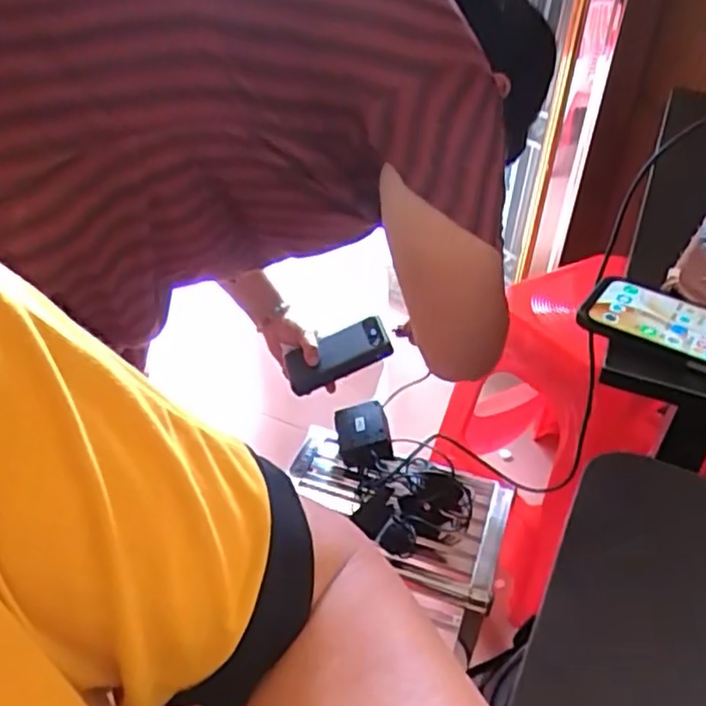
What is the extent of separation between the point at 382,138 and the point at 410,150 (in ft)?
0.115

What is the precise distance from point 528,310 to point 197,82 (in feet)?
2.230

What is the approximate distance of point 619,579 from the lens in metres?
0.361

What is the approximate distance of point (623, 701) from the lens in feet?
1.087

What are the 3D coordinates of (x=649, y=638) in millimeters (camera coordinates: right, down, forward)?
(147, 142, 344)

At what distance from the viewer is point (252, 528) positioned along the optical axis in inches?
10.14

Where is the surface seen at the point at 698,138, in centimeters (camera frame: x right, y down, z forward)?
(42.0, -26.0, 84.8)

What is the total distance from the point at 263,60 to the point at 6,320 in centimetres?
39.6

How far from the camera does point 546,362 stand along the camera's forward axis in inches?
41.41

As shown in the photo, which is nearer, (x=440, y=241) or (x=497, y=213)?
(x=440, y=241)

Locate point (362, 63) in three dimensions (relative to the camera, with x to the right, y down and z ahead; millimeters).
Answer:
(7, -225, 537)

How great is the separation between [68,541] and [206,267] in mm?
493

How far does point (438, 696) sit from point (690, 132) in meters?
0.803

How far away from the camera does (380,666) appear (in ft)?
0.817

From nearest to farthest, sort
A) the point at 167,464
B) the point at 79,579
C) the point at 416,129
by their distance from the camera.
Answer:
the point at 79,579, the point at 167,464, the point at 416,129

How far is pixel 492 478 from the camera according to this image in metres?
1.016

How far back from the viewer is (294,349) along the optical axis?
1019mm

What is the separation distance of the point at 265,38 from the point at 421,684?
17.76 inches

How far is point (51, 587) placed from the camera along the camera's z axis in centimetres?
20.3

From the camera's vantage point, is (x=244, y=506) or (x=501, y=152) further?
(x=501, y=152)

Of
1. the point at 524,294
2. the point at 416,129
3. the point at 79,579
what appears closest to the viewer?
the point at 79,579

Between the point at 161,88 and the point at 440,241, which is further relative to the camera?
the point at 440,241

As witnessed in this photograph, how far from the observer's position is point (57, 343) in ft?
0.692
